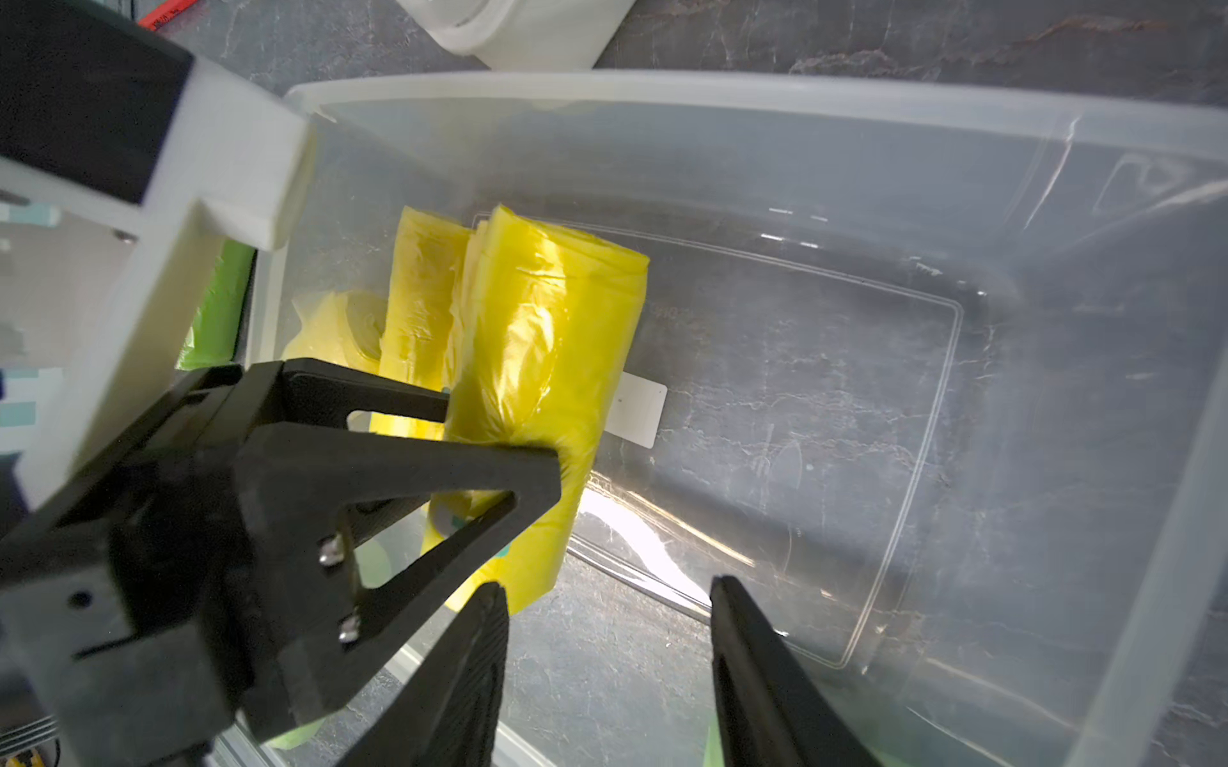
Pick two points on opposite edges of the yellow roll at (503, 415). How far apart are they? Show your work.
Physical size ≈ 5.2 cm
Endpoints: (451, 399), (597, 445)
Size in the image = √((597 − 451)² + (445 − 399)²) = 153 px
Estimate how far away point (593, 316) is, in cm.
13.3
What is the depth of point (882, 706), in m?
0.18
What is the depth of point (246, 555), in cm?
9.2
